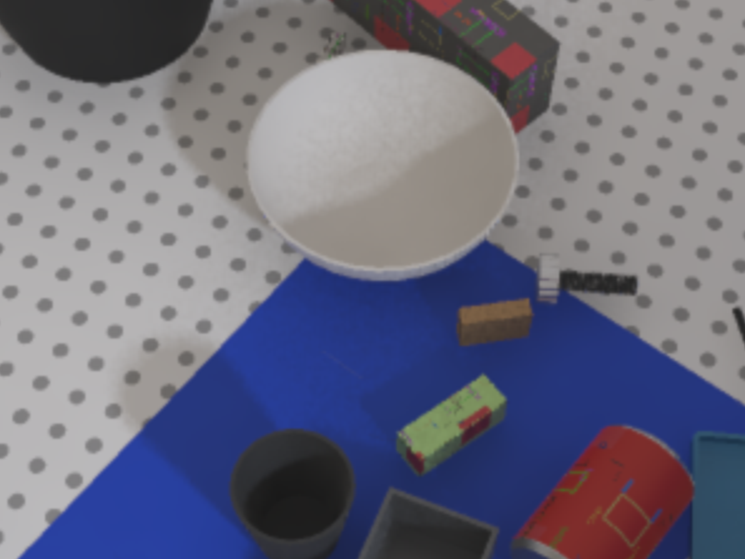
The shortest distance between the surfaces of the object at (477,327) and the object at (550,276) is 0.009 m.
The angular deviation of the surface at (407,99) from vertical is 37°.
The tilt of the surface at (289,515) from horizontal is 1°.
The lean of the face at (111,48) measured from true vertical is 12°.
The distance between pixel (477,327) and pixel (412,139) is 0.182 m.
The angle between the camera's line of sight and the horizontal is 58°.
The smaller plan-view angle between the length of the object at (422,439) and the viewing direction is 53°.
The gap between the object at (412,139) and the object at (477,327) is 0.031 m.
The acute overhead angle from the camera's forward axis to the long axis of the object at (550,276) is 86°.
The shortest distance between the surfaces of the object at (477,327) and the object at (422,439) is 0.039 m.
